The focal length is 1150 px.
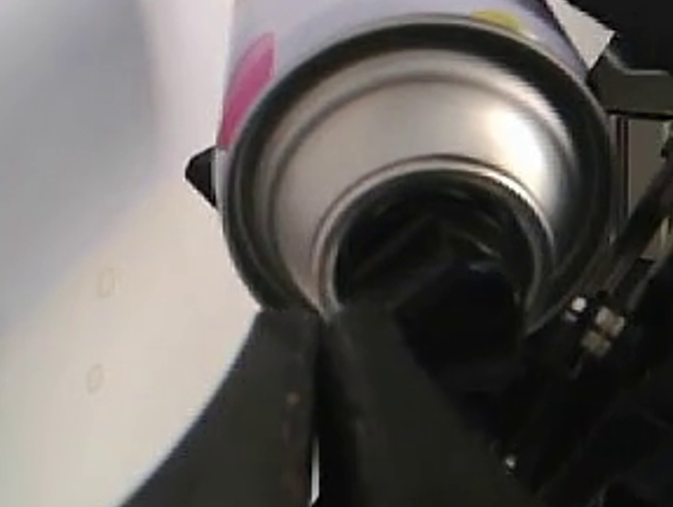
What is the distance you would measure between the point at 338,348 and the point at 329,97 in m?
0.05

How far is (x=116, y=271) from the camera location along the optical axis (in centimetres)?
28.8

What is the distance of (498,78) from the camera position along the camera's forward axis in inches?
5.96

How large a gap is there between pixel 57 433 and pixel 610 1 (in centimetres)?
16.8

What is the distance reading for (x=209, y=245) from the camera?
12.77 inches

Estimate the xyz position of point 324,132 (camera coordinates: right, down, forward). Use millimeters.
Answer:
(-2, -16, 151)

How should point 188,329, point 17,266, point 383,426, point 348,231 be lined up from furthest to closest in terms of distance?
point 188,329 → point 17,266 → point 348,231 → point 383,426

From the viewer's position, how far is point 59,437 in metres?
0.28

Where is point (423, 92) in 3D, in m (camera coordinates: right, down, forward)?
(0.011, -0.021, 0.149)

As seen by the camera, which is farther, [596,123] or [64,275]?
[64,275]

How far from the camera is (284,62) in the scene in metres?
0.15

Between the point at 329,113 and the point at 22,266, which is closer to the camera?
the point at 329,113

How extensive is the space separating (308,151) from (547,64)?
0.03 m

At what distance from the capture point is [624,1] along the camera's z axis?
0.575ft

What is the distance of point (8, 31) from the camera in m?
0.24

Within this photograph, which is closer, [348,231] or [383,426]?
[383,426]

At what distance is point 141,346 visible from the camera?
0.30 metres

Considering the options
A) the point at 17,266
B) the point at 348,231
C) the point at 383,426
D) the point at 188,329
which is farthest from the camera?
the point at 188,329

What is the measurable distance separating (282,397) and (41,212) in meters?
0.17

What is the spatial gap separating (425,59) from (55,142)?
133 mm

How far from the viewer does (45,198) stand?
26.1 centimetres

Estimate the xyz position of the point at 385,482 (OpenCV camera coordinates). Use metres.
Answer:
(0.003, 0.016, 0.085)

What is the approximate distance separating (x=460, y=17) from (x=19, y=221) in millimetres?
138
